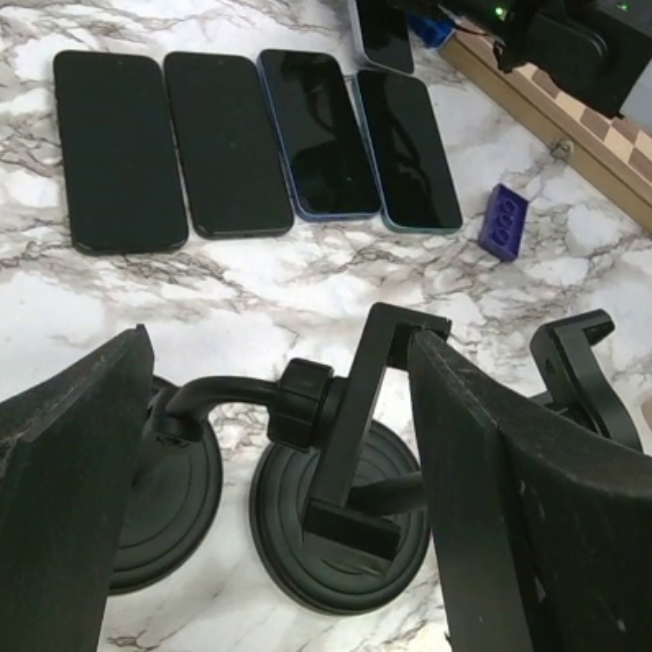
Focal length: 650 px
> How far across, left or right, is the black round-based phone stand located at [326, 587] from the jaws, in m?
Right: 0.017 metres
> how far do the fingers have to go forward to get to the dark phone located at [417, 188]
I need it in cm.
Approx. 28.7 centimetres
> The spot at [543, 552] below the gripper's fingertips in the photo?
Yes
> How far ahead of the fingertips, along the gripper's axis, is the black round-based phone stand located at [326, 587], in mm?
Approx. 7 millimetres
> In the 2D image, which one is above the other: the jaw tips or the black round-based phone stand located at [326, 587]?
The jaw tips
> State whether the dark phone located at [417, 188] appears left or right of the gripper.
Right
